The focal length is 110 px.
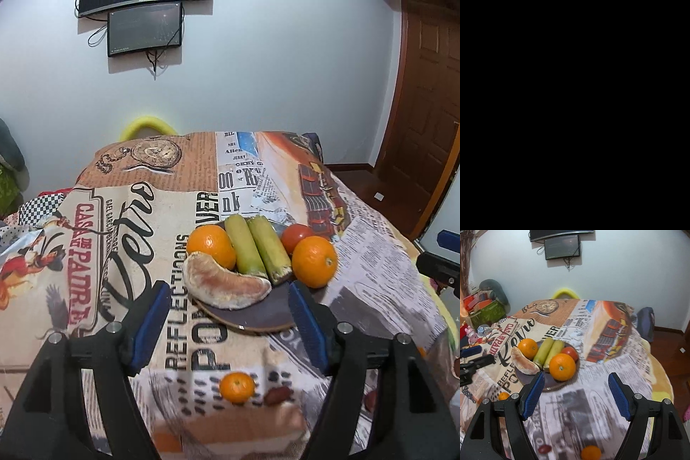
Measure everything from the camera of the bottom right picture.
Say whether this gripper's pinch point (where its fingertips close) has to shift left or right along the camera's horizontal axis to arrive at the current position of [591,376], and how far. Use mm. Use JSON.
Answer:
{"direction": "right", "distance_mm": 41}

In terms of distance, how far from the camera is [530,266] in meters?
1.023

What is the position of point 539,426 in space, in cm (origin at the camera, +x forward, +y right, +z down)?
(17.5, -7.5, 17.0)

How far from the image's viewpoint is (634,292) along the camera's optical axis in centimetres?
111.6

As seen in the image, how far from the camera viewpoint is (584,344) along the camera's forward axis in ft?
1.200

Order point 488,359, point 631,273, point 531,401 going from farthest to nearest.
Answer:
point 631,273, point 488,359, point 531,401

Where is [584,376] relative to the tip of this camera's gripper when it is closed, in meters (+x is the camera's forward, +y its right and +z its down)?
(0.150, 0.023, 0.044)

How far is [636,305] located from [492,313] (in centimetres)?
197.3

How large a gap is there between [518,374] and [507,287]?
5.062 ft

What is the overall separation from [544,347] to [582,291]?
1131mm

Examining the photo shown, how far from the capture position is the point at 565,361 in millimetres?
240

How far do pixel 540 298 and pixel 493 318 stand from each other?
739mm

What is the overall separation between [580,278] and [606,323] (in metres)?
0.968

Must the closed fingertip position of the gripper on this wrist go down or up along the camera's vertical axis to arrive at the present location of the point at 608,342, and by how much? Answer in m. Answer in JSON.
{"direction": "up", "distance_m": 0.050}

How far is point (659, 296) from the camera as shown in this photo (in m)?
1.059

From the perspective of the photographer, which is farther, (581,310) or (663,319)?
(663,319)

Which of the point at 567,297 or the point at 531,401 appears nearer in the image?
the point at 531,401

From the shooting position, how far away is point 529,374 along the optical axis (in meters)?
0.273

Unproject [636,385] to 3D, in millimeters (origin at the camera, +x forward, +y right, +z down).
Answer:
(240, 160, 105)

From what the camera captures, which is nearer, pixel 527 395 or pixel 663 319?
pixel 527 395

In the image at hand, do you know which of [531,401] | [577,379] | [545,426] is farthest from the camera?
[577,379]

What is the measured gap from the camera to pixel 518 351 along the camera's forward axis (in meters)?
0.277

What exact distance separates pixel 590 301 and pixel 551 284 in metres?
0.871

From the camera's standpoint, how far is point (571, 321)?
0.489 m

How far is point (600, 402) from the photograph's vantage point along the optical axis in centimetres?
22.1

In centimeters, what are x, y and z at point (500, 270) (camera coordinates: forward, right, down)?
(100.9, -107.1, -107.3)

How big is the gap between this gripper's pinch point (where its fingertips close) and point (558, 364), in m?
0.115
